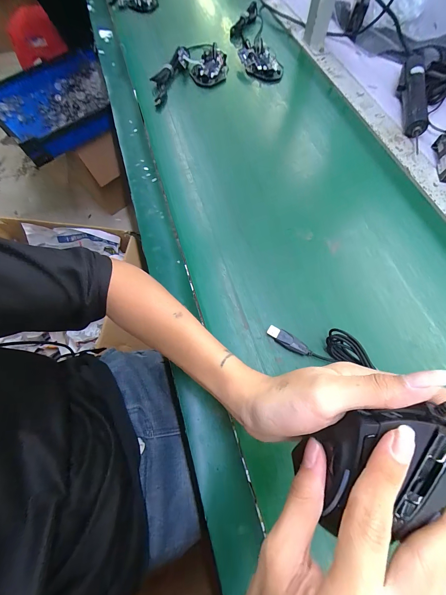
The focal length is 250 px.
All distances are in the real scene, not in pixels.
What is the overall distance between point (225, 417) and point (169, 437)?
17.9 centimetres

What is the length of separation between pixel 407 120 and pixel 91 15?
2.555 ft

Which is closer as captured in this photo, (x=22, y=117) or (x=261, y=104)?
(x=261, y=104)

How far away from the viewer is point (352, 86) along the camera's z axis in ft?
1.671

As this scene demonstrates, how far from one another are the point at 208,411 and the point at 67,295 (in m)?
0.190

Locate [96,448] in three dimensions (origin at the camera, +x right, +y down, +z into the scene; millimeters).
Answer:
(-169, 201, 328)

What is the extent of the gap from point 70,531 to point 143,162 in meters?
0.526

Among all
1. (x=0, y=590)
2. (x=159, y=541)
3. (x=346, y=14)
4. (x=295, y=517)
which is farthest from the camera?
(x=346, y=14)

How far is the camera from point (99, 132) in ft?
2.877

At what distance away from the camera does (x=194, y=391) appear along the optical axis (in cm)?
28.1

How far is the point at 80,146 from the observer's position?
3.249 ft

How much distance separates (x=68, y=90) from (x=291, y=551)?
1.411 metres

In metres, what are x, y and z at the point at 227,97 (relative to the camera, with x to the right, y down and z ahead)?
(0.011, -0.439, 0.541)

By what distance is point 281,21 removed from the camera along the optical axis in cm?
63.7

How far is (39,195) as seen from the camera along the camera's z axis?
1353mm

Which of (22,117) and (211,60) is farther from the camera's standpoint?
(22,117)

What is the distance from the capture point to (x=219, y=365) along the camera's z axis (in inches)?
8.05

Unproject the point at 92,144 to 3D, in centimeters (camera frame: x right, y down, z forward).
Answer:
(-51.0, -59.4, 96.0)

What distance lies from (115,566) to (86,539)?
5.7cm

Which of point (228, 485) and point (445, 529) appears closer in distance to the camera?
point (445, 529)

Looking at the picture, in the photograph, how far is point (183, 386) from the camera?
28.3 centimetres

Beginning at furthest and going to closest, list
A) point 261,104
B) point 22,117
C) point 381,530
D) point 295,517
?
point 22,117 > point 261,104 > point 295,517 > point 381,530

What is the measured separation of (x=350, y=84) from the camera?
1.695 feet
